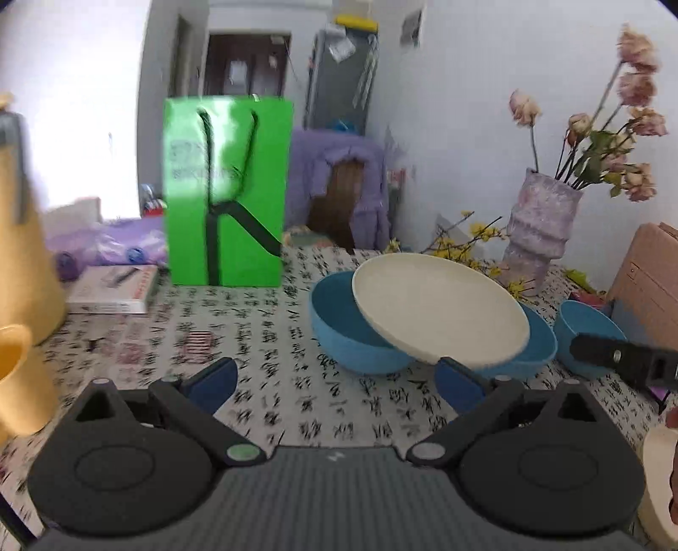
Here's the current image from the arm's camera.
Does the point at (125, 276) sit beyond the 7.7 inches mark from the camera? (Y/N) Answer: Y
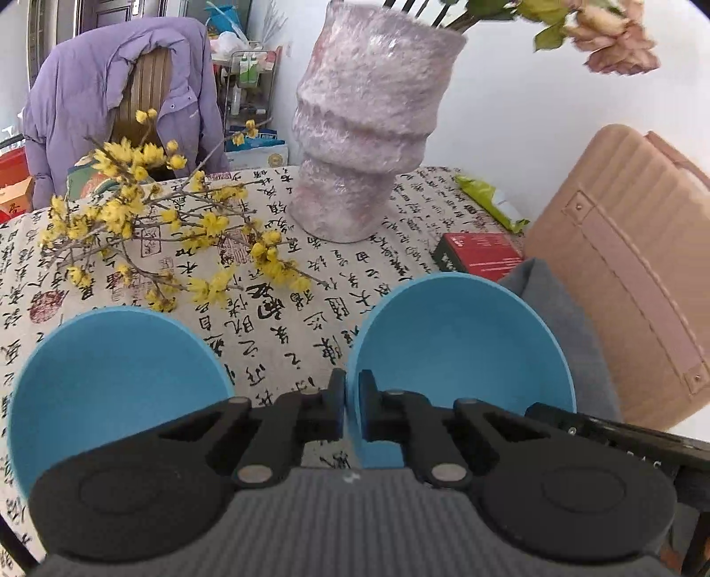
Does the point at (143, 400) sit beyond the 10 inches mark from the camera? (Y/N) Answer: N
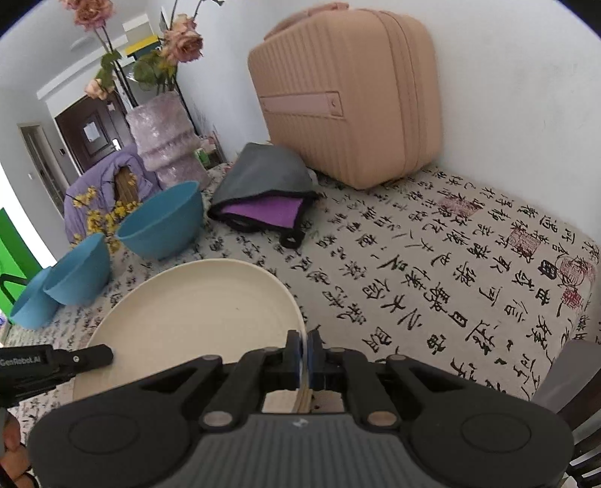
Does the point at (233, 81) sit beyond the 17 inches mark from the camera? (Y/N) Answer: Y
